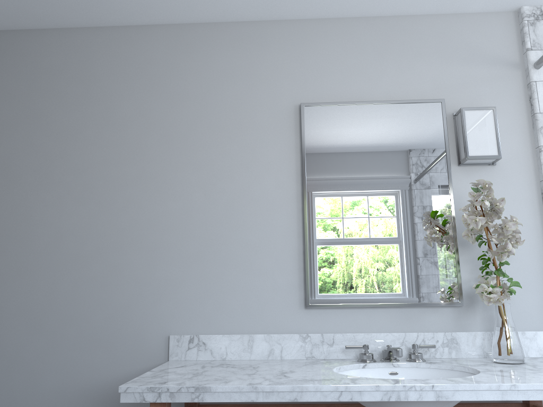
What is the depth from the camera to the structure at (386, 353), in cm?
198.5
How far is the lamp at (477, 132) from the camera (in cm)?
220.7
